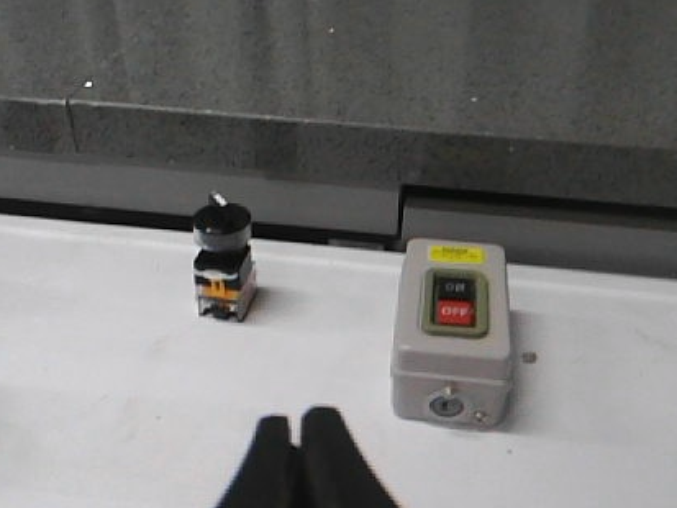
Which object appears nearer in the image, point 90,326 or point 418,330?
point 418,330

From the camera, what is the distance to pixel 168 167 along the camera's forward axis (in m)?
0.56

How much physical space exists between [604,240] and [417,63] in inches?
7.17

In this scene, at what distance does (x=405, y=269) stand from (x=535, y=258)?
129 mm

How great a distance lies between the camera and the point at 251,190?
1.832 ft

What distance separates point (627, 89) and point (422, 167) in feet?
0.51

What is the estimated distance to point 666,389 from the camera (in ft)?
1.49

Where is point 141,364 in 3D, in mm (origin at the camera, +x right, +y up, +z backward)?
(-114, -64, -461)

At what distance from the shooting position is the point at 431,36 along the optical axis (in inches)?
25.20

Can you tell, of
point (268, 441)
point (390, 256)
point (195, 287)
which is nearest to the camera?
point (268, 441)

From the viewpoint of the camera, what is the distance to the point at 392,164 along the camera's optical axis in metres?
0.51

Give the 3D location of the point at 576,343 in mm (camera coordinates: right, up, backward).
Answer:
(139, -52, -485)

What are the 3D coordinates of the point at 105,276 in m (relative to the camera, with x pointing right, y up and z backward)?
(-0.155, -0.015, -0.529)

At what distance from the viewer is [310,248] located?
56.3 centimetres

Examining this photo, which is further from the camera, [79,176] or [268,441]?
[79,176]

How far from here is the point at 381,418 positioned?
43.1 centimetres

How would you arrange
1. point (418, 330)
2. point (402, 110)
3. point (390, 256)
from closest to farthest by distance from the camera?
point (418, 330)
point (402, 110)
point (390, 256)

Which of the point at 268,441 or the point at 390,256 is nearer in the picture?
the point at 268,441

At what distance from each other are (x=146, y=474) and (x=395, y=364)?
0.445ft

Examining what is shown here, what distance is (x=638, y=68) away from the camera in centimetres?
58.8

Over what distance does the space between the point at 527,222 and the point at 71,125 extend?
308 millimetres

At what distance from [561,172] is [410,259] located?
112 mm

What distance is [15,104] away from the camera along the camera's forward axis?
1.727ft
